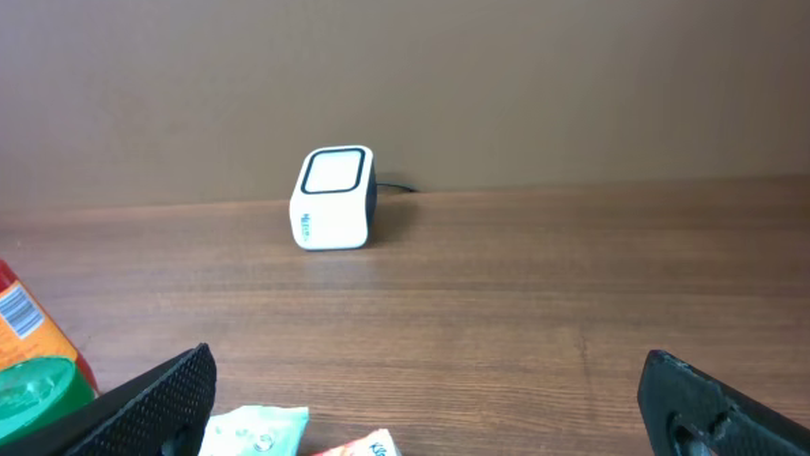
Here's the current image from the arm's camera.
1. side-to-side offset of the bottle at <30, 338> from fingertips
0.257 m to the left
2. Measured only along the gripper's pointing direction, how far away from the fingertips is the bottle at <30, 338>?
about 0.149 m
